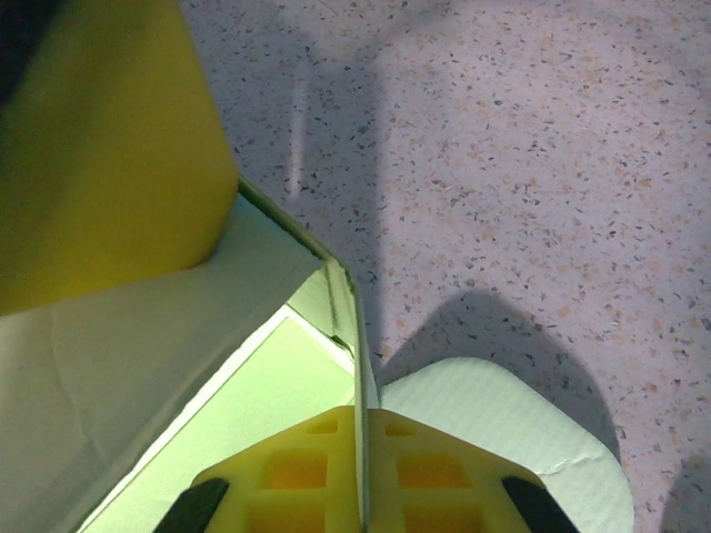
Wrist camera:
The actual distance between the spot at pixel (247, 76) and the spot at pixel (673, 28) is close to eight inches.
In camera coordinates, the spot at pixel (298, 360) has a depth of six inches.
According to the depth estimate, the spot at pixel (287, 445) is three inches from the camera.
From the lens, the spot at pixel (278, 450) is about three inches away.
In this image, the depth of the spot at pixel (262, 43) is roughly nine inches.
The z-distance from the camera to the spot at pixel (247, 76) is nine inches.
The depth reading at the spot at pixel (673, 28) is eight inches.
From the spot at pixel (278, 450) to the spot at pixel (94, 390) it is one inch.
